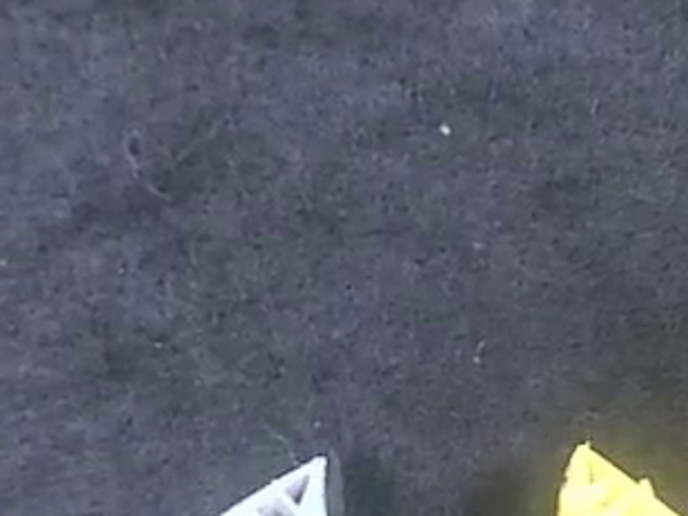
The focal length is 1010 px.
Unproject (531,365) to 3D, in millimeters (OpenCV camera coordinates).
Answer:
(24, 14, 126)

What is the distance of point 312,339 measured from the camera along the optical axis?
0.12 meters

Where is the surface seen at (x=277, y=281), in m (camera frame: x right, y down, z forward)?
(-0.008, 0.003, 0.124)

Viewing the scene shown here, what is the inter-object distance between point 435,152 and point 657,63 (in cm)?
3.4

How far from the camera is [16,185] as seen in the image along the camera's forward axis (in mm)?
123

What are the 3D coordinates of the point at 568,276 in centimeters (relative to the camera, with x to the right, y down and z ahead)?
(2.8, 0.2, 12.6)

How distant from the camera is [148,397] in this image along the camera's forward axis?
0.405 feet

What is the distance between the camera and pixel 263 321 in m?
0.12

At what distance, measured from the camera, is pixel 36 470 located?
0.12 m

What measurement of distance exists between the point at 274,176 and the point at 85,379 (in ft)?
0.11

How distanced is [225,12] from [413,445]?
56 mm

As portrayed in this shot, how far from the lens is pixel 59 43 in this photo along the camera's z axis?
12.3 centimetres

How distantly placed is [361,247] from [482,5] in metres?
0.03

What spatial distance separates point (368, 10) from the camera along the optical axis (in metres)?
0.12

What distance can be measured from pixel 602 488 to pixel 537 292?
0.03 meters

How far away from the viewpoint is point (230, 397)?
0.12 meters

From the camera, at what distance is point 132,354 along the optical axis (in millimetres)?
123
